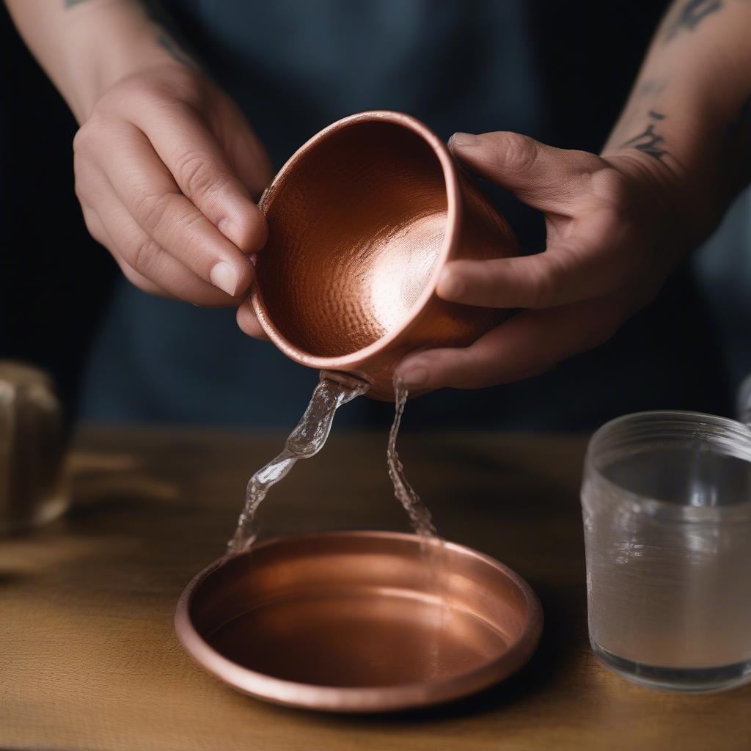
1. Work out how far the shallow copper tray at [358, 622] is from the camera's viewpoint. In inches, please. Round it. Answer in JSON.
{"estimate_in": 22}
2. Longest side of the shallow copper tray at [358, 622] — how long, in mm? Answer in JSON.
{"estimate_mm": 145}
